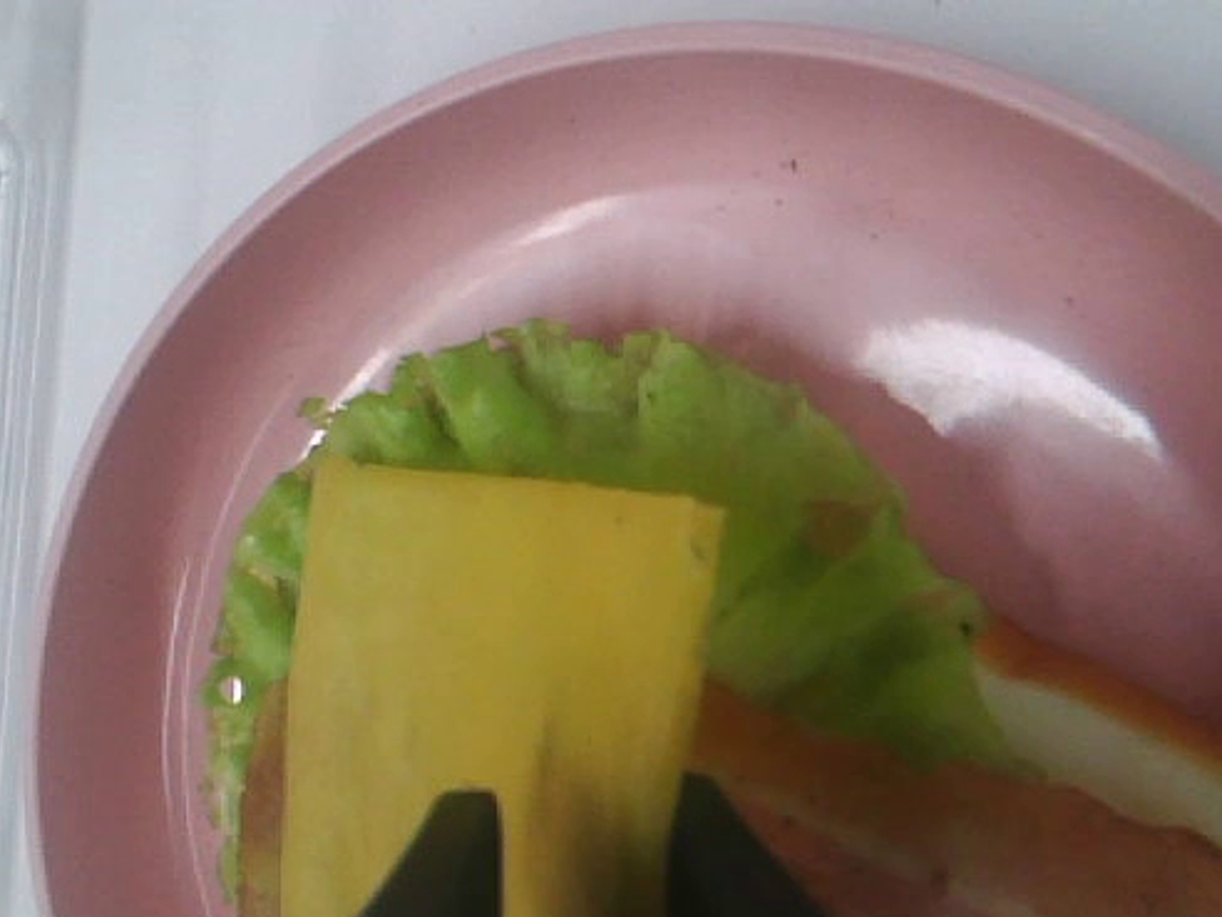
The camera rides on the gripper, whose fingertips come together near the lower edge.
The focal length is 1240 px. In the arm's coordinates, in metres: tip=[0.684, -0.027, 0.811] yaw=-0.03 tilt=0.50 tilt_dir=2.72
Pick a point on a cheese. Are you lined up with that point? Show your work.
Cheese: at (480, 647)
Where the gripper would land: (554, 871)
Gap right in the image ≈ -0.015 m
Gap up in the image ≈ 0.018 m
Image right, in the arm's axes = (cos(yaw), sin(yaw)) = (cos(-0.03), sin(-0.03)) = (1.000, -0.030)
Image up, in the arm's axes = (-sin(yaw), cos(yaw)) = (0.030, 1.000)
Move = gap right · image right + gap up · image up = -0.015 · (1.000, -0.030) + 0.018 · (0.030, 1.000) = (-0.014, 0.018) m
Goal = tip + move = (0.684, -0.027) + (-0.014, 0.018) = (0.670, -0.009) m
Length of the move = √((-0.014)² + 0.018²) = 0.023 m
Lined up (within 0.02 m)? 0.023 ≥ 0.02, so no
